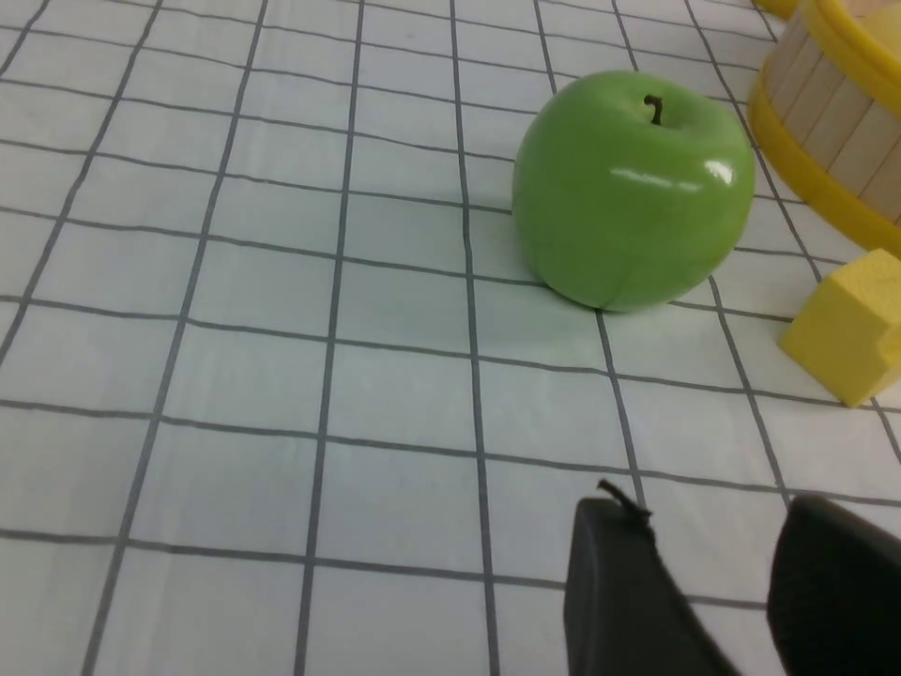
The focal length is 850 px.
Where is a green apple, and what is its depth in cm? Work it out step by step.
Position in the image: (633, 162)
Edge pixels: (592, 306), (667, 81)
Span in pixels = √((667 − 592)² + (306 − 81)²) = 237 px
Actual span ≈ 7.8 cm
Distance = focal length × actual span ÷ span in pixels = 850 × 7.8 ÷ 237 = 28.0 cm
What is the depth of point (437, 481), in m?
0.249
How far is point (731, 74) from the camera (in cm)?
45.8
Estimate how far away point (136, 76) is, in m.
0.363
